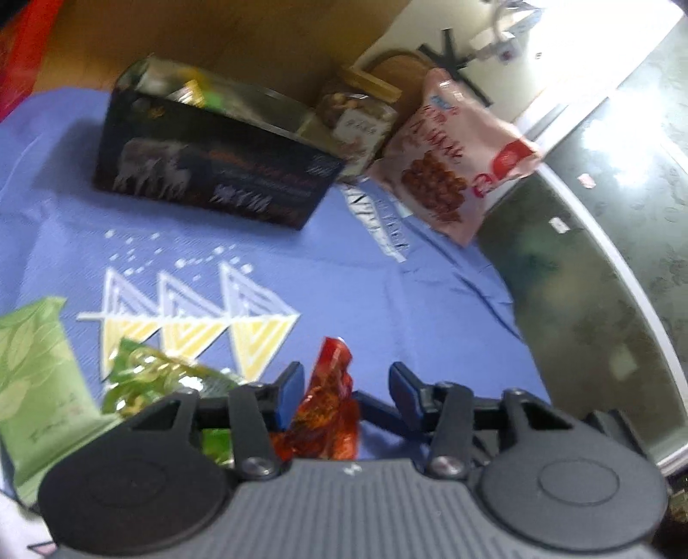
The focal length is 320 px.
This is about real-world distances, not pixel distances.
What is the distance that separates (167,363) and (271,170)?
160 millimetres

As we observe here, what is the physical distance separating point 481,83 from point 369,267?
0.46 meters

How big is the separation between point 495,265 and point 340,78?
0.50 m

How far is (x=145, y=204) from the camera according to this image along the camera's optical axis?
0.19m

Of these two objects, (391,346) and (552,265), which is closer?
(391,346)

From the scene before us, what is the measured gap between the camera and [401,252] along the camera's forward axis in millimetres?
382

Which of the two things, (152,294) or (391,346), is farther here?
(391,346)

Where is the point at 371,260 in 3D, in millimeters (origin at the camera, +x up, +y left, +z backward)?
(35, -20, -329)

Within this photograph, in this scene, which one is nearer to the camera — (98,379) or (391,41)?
(98,379)

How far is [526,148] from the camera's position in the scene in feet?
1.41

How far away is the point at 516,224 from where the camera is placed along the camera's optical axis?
0.61 metres

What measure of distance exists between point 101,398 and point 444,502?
14.7cm

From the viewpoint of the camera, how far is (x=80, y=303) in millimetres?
124

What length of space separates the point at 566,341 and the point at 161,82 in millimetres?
745

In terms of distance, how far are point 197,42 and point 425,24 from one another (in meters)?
0.32

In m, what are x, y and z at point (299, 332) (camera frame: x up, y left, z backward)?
(-0.026, 0.036, -0.215)

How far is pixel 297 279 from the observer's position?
0.805 feet

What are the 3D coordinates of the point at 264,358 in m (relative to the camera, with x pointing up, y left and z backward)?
(-0.039, 0.053, -0.185)

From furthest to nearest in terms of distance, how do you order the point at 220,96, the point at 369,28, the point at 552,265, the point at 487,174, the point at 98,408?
the point at 552,265, the point at 487,174, the point at 369,28, the point at 220,96, the point at 98,408

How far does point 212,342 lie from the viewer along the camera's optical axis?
169 mm

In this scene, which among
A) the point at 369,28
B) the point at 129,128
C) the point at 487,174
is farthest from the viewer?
the point at 487,174

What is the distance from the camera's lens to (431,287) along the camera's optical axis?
37.6 cm

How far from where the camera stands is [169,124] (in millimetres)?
162
